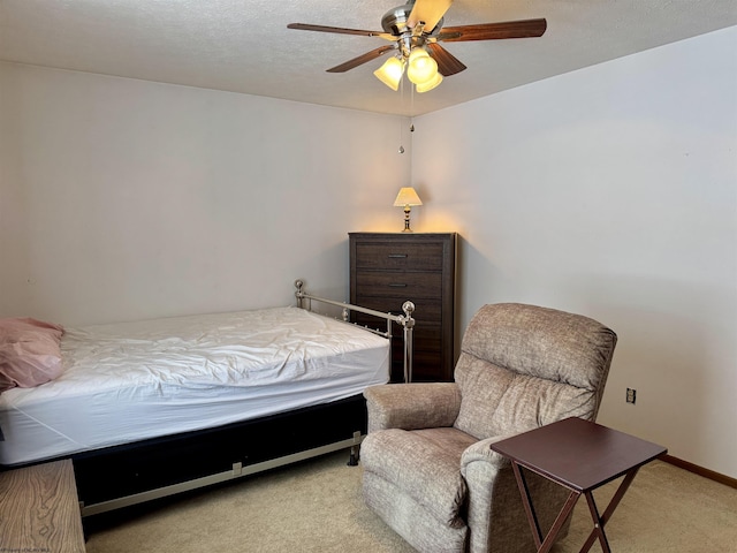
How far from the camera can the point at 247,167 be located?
13.3 ft

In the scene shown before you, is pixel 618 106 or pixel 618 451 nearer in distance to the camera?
pixel 618 451

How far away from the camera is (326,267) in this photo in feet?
14.8

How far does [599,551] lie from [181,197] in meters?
3.52

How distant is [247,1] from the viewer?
7.42 feet

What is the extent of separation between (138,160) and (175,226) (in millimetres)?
545

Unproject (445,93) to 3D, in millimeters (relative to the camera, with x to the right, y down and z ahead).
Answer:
(628, -1496, 3943)

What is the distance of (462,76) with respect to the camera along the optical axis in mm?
3467

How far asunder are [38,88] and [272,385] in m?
2.59

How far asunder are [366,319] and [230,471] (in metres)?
1.96

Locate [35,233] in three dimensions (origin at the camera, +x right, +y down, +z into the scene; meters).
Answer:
(-2.28, -0.30, 3.29)

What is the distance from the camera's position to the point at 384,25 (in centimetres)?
204

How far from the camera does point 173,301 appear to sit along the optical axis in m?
3.80

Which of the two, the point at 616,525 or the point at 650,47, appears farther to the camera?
the point at 650,47

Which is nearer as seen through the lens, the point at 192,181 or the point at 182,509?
the point at 182,509

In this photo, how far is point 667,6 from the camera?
2.35 meters

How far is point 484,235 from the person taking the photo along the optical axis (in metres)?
4.18

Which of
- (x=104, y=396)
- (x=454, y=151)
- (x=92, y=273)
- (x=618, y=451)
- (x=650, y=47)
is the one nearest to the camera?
(x=618, y=451)

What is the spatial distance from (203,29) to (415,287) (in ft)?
8.11

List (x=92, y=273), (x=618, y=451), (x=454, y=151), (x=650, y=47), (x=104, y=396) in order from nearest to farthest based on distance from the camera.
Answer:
(x=618, y=451) < (x=104, y=396) < (x=650, y=47) < (x=92, y=273) < (x=454, y=151)

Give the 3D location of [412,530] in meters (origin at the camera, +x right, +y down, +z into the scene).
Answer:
(0.19, 1.06, 2.01)

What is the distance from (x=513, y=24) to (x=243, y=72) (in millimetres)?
2090

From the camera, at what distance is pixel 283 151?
420cm
